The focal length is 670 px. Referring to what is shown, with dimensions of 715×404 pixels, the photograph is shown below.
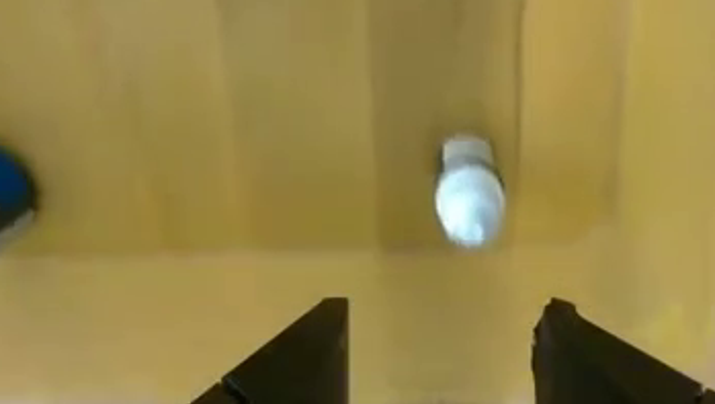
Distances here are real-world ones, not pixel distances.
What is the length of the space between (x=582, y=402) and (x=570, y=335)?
0.010 metres

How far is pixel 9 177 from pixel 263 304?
3.63 inches

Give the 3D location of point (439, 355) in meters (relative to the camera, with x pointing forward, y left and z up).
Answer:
(0.232, -0.029, -0.054)

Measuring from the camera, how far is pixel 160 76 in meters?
0.212

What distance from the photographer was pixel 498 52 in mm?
196

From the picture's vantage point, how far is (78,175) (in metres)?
0.230

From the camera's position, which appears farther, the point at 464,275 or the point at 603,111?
the point at 464,275

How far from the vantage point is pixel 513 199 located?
0.692ft

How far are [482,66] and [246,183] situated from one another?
8.5 cm

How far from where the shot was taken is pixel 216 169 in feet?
0.730

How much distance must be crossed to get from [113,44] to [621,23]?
0.499 feet

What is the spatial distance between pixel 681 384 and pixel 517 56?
13.9cm

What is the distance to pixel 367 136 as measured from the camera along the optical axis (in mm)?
211

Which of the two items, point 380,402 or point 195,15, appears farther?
point 380,402

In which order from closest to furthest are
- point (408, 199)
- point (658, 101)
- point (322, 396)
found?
point (322, 396) < point (658, 101) < point (408, 199)

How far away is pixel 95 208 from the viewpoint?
232 mm

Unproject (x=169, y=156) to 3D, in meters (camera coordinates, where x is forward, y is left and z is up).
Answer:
(0.223, 0.062, 0.015)

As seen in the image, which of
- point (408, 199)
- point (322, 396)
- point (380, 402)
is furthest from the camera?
point (380, 402)

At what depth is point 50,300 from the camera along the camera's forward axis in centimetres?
24.4

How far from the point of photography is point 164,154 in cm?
22.3

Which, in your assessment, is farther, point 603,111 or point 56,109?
point 56,109

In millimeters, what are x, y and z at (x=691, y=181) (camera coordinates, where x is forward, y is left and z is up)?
(201, -104, 6)
